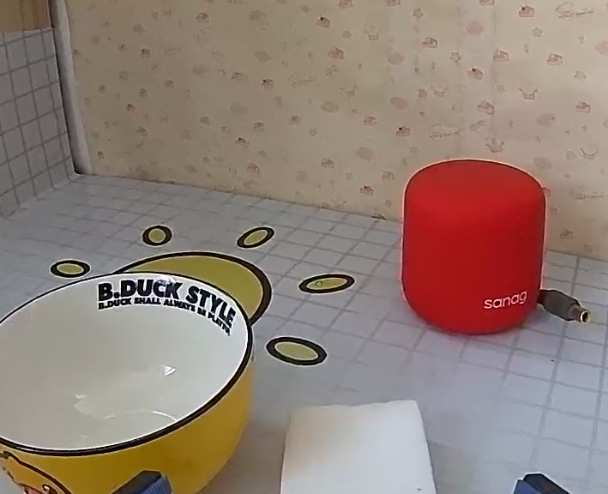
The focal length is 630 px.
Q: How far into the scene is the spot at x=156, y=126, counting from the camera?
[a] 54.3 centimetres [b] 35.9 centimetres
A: [a]
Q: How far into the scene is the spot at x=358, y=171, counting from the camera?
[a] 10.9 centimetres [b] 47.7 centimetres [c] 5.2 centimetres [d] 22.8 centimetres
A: [b]
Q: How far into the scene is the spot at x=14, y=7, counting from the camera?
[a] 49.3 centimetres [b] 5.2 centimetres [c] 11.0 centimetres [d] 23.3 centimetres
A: [a]
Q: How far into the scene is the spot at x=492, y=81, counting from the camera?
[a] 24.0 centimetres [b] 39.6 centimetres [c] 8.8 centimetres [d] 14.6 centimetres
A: [b]
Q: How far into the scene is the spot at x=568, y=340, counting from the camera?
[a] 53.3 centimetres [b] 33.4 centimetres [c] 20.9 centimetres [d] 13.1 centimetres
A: [b]
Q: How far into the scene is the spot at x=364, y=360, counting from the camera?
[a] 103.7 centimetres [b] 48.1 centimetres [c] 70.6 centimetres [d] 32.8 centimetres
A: [d]
